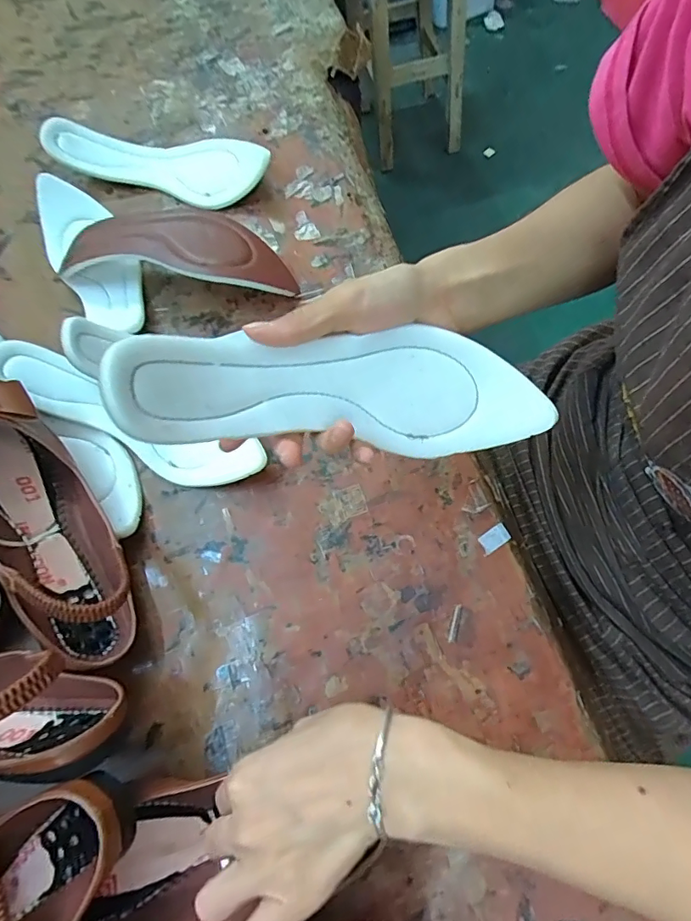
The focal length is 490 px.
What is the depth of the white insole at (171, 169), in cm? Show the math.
Edges: (39, 141), (267, 169)
Real size ~ 24.7 cm
Apparent size = sqrt((267 - 39)**2 + (169 - 141)**2) = 230 px
Depth = focal length * real size / apparent size = 490 * 24.7 / 230 = 52.6 cm
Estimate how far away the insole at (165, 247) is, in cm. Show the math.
Edges: (61, 263), (298, 283)
Real size ~ 23.1 cm
Apparent size = sqrt((298 - 61)**2 + (283 - 263)**2) = 238 px
Depth = focal length * real size / apparent size = 490 * 23.1 / 238 = 47.6 cm
